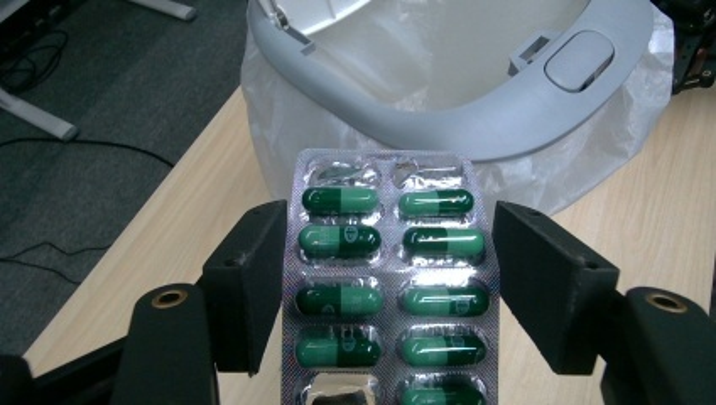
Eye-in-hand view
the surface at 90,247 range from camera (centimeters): 123.8
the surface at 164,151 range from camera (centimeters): 138.3
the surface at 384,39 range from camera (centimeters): 28.4
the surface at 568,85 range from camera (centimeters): 16.5
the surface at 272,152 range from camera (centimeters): 23.0
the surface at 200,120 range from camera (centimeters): 143.1
